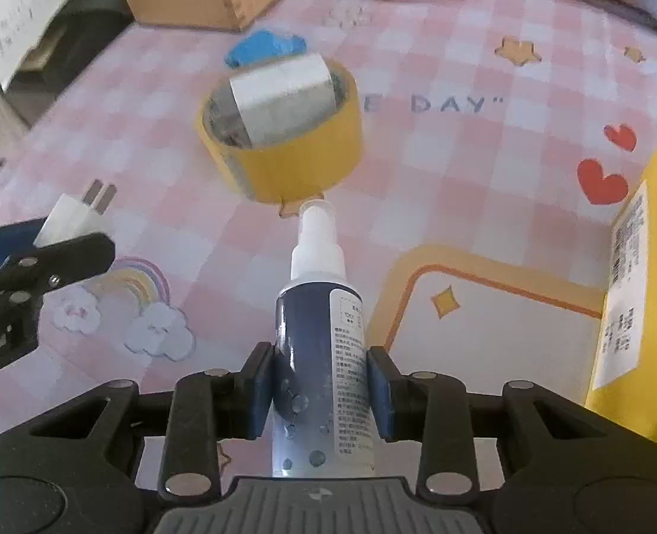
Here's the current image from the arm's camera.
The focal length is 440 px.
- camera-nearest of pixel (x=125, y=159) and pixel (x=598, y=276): pixel (x=598, y=276)
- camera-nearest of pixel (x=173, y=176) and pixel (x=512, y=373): pixel (x=512, y=373)
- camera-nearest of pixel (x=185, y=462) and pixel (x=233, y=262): pixel (x=185, y=462)
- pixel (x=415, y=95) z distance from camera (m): 0.272
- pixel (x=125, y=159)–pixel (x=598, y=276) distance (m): 0.311
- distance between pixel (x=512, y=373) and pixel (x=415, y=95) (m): 0.184
